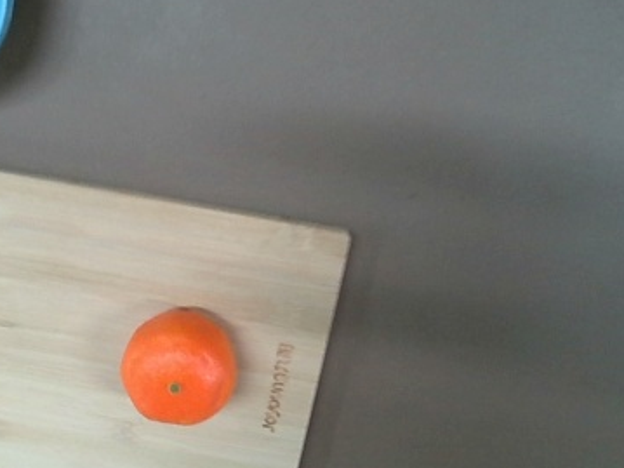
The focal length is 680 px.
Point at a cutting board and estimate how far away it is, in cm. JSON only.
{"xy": [68, 265], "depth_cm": 45.7}
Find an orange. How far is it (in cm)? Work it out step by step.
Location: (181, 361)
Opposite edges: (154, 317), (205, 418)
Size in the image = sqrt((205 - 154)^2 + (418 - 317)^2) = 113 px
Real size: about 7.1 cm
Distance = focal length * real size / size in the image = 680 * 7.1 / 113 = 42.7 cm
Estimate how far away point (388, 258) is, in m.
0.454
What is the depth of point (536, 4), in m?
0.402
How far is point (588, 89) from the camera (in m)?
0.414
